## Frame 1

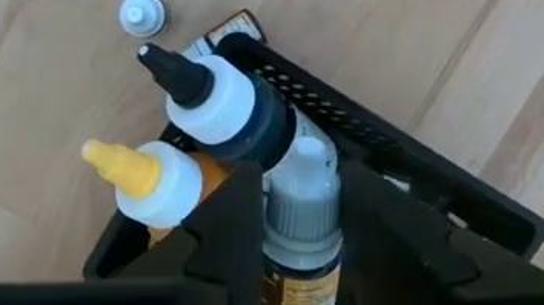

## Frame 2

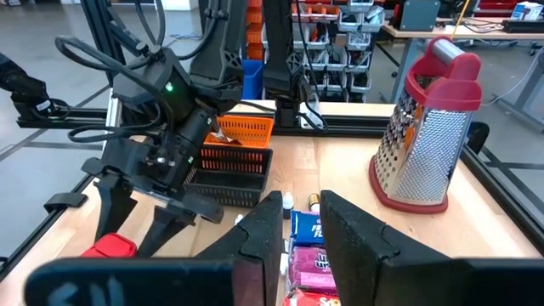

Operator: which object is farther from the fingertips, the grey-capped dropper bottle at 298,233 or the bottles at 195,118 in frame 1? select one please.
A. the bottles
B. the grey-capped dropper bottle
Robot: A
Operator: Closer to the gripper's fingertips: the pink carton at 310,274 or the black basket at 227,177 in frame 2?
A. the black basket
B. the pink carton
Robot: B
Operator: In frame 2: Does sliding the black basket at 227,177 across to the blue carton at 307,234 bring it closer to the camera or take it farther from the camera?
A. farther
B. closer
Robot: B
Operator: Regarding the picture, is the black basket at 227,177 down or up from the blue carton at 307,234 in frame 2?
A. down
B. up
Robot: B
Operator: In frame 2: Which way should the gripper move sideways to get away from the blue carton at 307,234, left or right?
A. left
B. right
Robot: A
